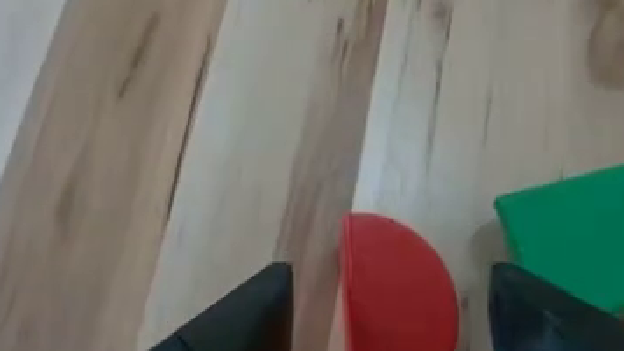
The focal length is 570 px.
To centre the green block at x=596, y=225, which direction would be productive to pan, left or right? right
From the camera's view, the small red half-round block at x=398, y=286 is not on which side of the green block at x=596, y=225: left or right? right
